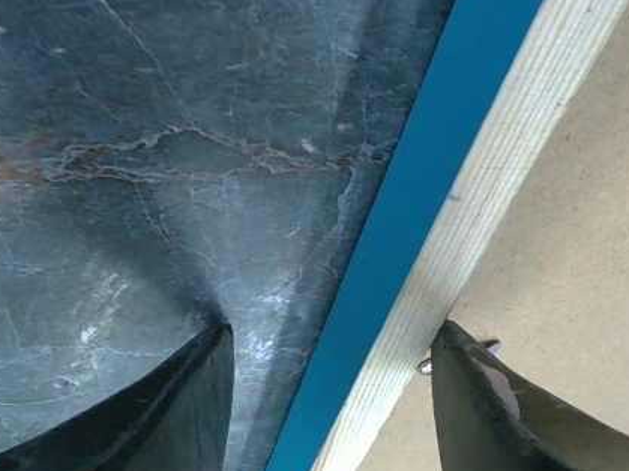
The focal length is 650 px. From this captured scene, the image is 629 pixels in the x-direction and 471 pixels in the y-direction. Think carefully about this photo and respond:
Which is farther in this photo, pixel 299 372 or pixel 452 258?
pixel 299 372

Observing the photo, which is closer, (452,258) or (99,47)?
(99,47)

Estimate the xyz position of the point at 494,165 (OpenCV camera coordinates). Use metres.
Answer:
(0.032, -0.012, 0.113)

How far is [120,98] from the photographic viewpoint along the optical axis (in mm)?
101

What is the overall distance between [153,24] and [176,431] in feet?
0.194

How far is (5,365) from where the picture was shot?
137 millimetres

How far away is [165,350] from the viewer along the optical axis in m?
0.148

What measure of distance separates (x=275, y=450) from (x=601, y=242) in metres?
0.106

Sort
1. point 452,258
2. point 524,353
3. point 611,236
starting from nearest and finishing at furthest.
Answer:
point 452,258 < point 611,236 < point 524,353

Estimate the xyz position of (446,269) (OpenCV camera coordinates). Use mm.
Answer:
(26, 7, 128)

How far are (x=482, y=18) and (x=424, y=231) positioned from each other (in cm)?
3.9

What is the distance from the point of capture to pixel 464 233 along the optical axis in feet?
0.402

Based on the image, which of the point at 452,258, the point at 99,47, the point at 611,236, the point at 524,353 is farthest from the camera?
the point at 524,353

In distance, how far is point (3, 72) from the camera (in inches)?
3.69

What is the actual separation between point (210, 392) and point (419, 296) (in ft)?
0.149

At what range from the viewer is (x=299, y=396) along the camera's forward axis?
169mm

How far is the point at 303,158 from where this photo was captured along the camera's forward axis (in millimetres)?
119

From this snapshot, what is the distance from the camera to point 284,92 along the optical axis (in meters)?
0.108

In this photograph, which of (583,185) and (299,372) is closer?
(583,185)

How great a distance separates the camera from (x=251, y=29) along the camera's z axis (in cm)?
9.9

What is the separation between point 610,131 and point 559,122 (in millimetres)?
13

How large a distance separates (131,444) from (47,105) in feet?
0.171

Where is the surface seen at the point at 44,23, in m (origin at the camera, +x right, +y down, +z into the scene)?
(-0.037, -0.029, 0.090)
